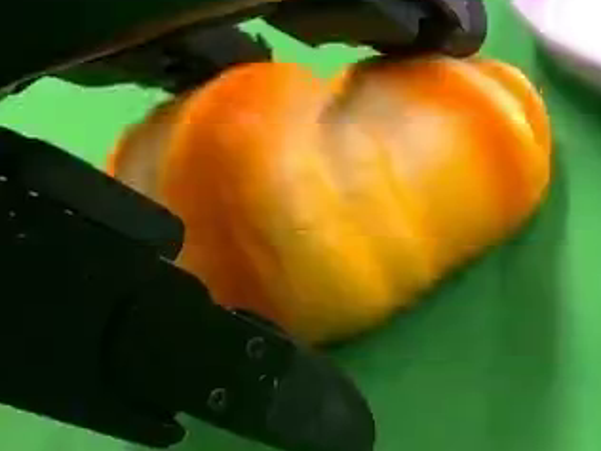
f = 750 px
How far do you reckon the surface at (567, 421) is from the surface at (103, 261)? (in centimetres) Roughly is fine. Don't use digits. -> Nine centimetres
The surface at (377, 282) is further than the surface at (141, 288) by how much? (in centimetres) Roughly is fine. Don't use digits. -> Four centimetres
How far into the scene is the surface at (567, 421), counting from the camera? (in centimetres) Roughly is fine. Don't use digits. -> Thirteen centimetres
